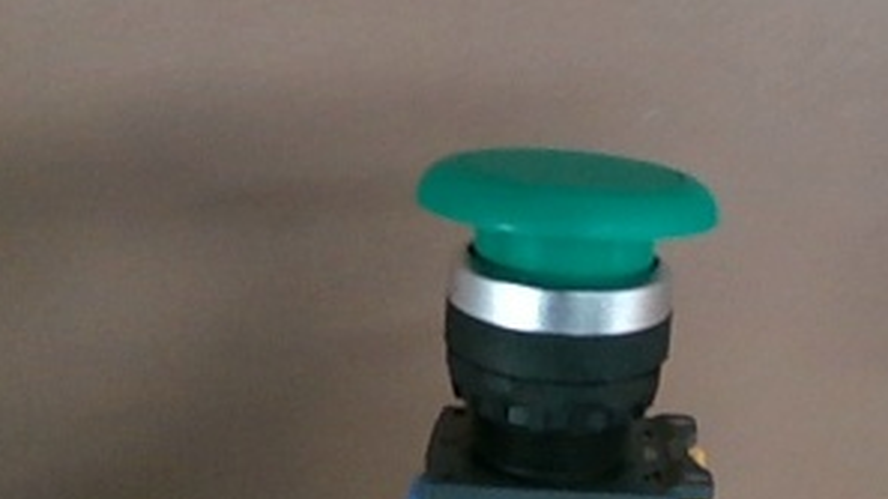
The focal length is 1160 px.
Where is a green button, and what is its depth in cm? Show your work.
Position in the image: (563, 216)
Edges: (449, 219), (716, 219)
Apparent size = 716 − 449 = 267 px
Physical size ≈ 3.3 cm
Distance from the camera = focal length × physical size ÷ apparent size = 1160 × 3.3 ÷ 267 = 14.3 cm
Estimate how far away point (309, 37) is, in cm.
29.5
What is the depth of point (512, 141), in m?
0.299
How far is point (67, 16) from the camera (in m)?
0.294
